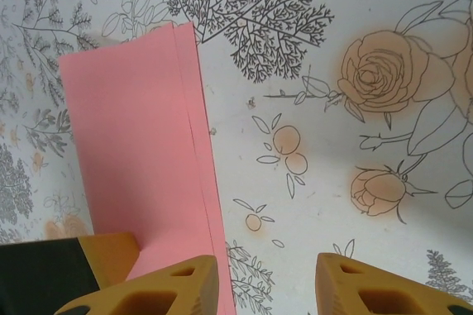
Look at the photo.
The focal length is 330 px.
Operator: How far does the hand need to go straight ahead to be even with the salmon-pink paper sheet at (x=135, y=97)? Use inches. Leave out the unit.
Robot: 4.1
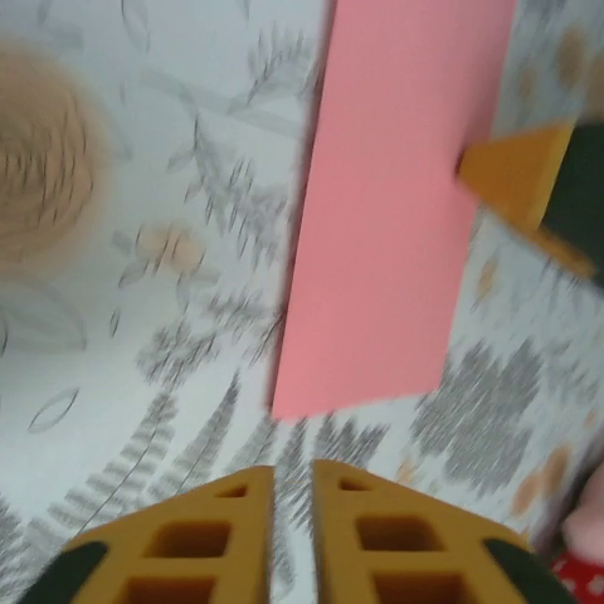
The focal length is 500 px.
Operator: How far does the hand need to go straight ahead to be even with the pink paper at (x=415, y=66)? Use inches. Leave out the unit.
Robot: 4.7
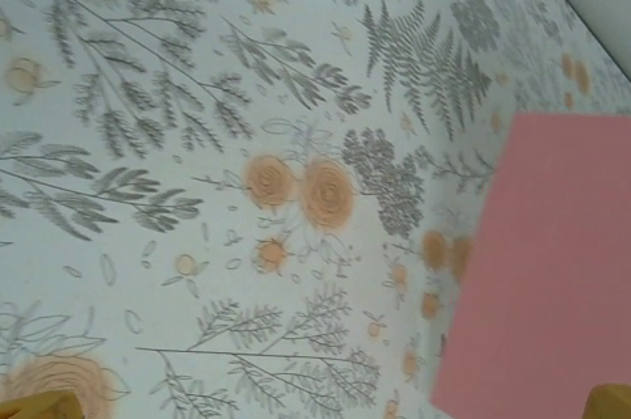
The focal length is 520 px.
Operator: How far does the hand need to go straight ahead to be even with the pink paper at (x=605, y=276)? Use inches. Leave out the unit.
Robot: 6.4
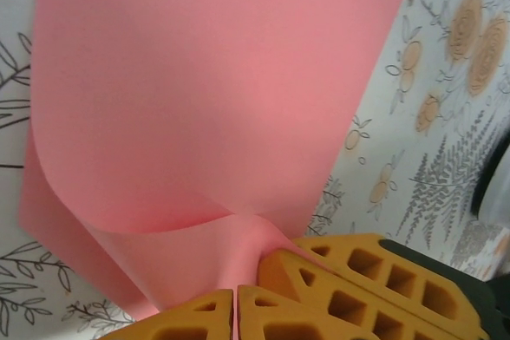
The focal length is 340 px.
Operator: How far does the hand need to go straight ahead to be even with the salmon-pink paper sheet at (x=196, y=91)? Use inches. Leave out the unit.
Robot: 0.6
